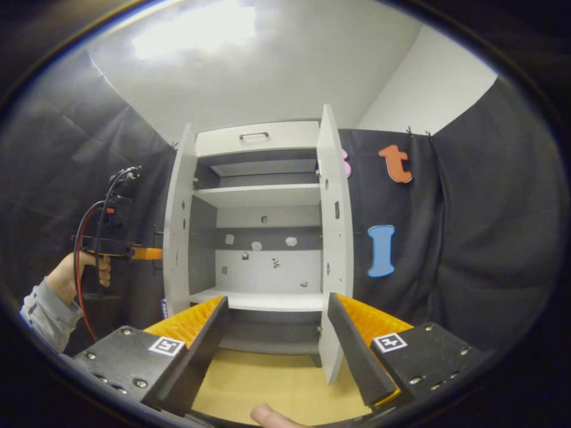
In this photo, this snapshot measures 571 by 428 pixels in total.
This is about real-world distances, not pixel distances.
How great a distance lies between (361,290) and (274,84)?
2314 mm

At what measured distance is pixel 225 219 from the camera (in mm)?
882

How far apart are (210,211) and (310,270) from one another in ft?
1.760

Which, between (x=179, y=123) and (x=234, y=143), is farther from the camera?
(x=179, y=123)

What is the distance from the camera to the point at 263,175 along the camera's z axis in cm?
89.7

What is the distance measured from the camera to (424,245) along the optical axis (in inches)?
33.60

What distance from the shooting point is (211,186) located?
80.1 centimetres

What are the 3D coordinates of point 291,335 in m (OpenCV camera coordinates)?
(0.029, 0.530, 0.592)

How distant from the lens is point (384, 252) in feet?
2.885

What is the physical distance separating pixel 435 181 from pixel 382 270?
2.361 ft

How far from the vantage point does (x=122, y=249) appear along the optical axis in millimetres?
212

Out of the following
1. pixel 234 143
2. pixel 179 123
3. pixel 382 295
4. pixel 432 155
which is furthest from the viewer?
pixel 179 123

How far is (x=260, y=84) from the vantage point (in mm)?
1643

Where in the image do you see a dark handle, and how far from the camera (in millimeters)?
[265,134], 630 millimeters

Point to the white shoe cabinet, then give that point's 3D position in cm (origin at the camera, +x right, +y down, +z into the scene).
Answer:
[257,197], at (-10.3, -7.1, 69.0)

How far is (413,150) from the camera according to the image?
970 millimetres

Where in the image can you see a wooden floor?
(276, 380)

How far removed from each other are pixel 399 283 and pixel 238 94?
251.1cm

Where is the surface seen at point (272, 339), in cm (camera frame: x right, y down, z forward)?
(-4.3, 52.5, 56.0)

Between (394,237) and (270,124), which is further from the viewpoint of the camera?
(394,237)
